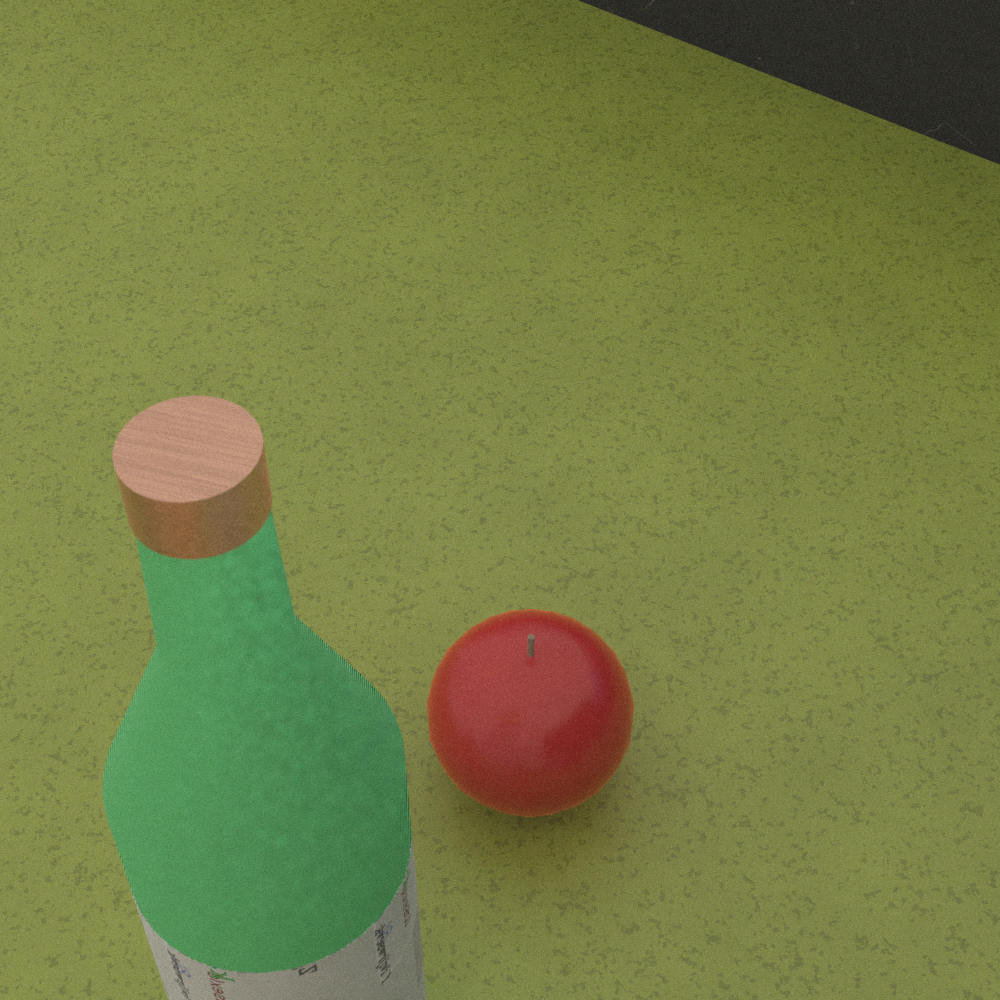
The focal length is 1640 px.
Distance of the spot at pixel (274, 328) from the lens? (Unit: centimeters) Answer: 80.5 centimeters
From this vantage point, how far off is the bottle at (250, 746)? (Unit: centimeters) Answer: 37.0 centimeters
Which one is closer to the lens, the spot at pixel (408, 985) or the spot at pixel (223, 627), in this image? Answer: The spot at pixel (223, 627)
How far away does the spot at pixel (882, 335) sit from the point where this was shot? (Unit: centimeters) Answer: 79.9 centimeters
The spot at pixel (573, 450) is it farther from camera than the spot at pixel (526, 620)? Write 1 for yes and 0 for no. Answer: 1
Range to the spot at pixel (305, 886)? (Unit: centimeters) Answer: 38.9 centimeters
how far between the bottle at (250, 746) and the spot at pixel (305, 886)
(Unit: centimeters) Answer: 4.2 centimeters
